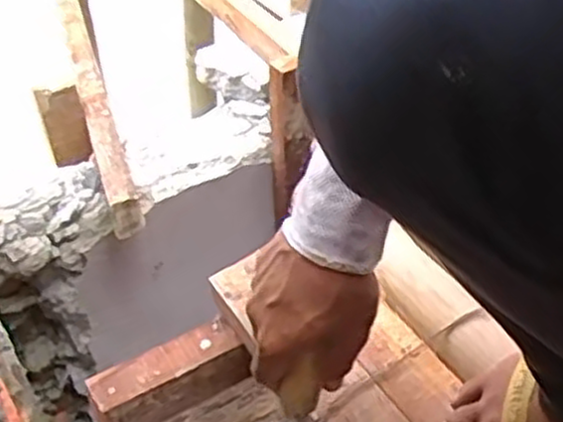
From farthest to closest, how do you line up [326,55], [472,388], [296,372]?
[472,388] > [296,372] > [326,55]

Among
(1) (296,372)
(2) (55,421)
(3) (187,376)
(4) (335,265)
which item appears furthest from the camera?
(2) (55,421)

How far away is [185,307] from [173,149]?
290mm

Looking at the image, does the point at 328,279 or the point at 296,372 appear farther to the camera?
the point at 296,372

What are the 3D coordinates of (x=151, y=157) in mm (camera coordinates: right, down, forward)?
(-194, -80, 1184)

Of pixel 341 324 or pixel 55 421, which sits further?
pixel 55 421

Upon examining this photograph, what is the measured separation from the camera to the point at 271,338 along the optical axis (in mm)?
508

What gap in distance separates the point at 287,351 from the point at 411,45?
30.2 cm

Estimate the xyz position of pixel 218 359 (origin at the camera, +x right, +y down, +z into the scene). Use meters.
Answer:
(-0.055, 0.131, 0.705)

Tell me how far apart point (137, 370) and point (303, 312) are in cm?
25.7

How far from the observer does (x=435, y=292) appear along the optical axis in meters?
0.666

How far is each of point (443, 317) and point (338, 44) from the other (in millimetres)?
427

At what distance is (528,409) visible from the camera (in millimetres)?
548

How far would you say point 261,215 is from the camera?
1287mm

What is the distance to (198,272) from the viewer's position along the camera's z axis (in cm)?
130.5

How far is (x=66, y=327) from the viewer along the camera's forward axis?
50.64 inches

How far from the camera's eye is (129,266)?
1217 millimetres

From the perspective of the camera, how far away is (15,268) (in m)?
1.102

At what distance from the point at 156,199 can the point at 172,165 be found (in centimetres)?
5.7

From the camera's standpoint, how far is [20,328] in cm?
126.5

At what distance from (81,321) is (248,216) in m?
0.304

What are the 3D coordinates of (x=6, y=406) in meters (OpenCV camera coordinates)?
(-0.229, 0.163, 0.674)

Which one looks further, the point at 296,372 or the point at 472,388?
the point at 472,388
